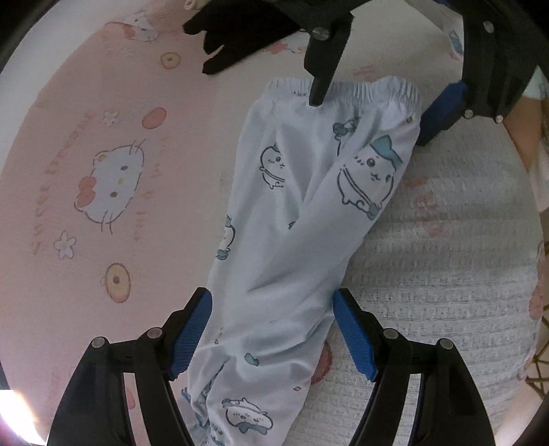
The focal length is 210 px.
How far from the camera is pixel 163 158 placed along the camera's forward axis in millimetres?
322

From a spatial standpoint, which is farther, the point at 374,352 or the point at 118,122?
the point at 118,122

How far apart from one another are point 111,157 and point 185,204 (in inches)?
10.29

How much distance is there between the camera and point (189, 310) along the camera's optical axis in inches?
3.50

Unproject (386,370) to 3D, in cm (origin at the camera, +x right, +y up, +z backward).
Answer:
(3.8, -4.6, -5.2)

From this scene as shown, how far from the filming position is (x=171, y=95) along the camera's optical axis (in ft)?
1.226

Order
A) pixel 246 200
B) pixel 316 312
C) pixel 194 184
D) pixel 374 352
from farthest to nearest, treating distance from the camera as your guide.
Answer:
pixel 194 184 > pixel 246 200 > pixel 316 312 > pixel 374 352

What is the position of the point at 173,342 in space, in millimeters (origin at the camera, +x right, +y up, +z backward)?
(-39, -43, -68)

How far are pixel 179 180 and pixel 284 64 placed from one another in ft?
0.692

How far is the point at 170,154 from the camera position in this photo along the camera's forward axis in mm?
311

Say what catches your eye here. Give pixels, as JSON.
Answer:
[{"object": "folded light-blue pants", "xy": [302, 220]}, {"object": "pink cartoon bedspread", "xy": [86, 240]}]

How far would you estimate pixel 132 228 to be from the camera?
11.94 inches

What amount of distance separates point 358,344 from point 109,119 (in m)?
0.561

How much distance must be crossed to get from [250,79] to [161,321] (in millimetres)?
349

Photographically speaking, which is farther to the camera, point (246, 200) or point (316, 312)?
point (246, 200)

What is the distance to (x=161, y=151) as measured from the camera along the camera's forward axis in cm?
33.4

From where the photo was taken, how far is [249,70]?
0.239 meters

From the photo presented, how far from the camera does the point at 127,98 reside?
0.339 meters
